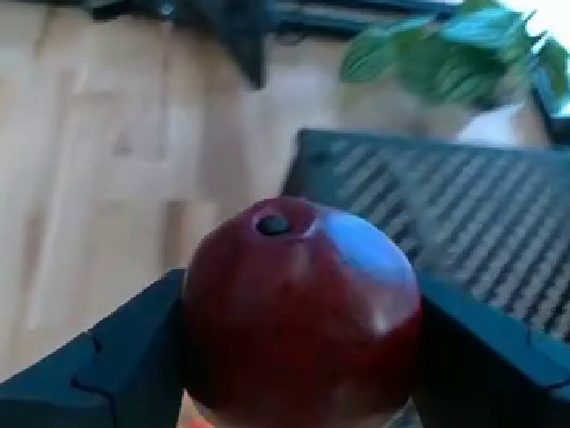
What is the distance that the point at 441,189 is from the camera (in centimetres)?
30.7

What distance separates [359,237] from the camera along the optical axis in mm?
89

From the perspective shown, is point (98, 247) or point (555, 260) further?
point (98, 247)

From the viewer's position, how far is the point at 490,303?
27.5 cm

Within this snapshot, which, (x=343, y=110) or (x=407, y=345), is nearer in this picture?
(x=407, y=345)

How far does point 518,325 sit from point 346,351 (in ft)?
0.09

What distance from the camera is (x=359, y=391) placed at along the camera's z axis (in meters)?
0.08

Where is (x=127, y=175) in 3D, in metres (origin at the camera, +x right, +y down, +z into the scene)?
(-0.133, -0.033, 0.415)

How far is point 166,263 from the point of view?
0.39 meters

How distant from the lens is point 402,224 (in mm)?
288

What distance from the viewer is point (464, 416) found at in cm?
7.8

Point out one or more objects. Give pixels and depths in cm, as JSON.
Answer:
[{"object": "dark red fruit", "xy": [298, 315], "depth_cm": 7.9}]

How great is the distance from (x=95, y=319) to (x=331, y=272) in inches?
12.38

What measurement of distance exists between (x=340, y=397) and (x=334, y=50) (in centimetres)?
51.5

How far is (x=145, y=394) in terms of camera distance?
7.0 centimetres

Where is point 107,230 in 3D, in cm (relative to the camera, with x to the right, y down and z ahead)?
(-14.0, 1.3, 38.7)

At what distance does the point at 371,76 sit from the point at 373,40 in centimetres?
3.5

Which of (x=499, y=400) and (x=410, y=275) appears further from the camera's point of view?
(x=410, y=275)
